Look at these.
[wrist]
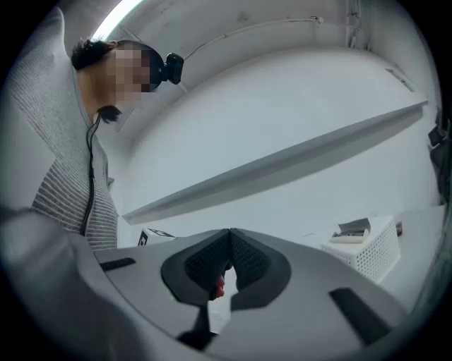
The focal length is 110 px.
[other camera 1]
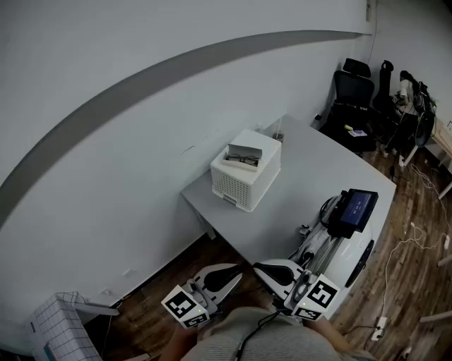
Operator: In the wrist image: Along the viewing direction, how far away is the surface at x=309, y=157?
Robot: About 605mm
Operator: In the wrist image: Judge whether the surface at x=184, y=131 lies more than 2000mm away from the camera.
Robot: No
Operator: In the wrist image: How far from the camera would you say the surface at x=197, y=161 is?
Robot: About 778mm
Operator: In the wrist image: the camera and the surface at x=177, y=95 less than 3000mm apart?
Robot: Yes
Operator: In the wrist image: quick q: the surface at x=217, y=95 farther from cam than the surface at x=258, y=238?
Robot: Yes
